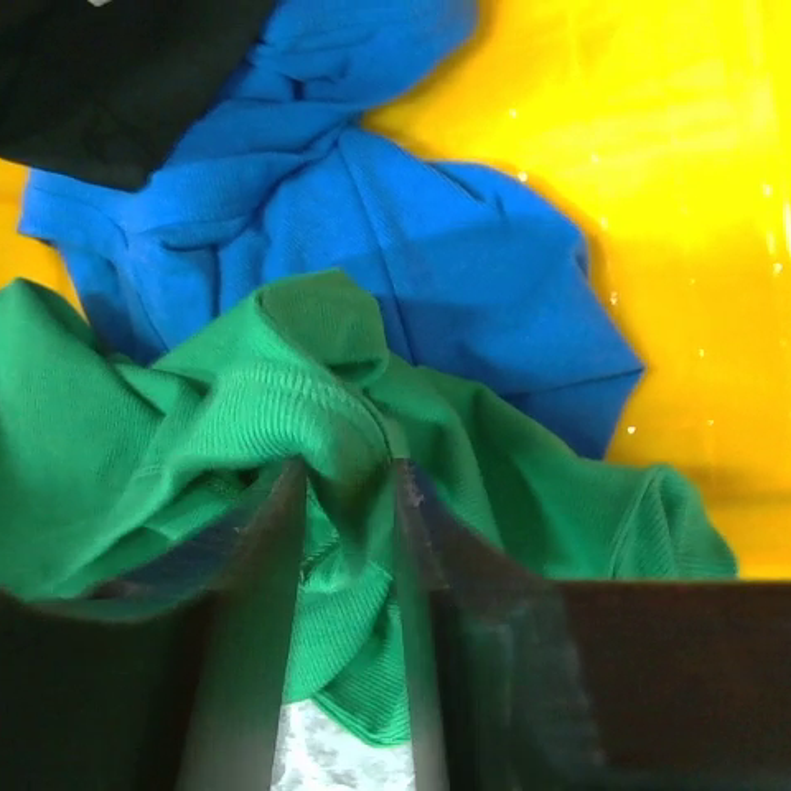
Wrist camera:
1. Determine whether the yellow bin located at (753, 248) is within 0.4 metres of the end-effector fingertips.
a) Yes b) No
a) Yes
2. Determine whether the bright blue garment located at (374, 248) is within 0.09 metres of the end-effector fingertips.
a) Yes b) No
b) No
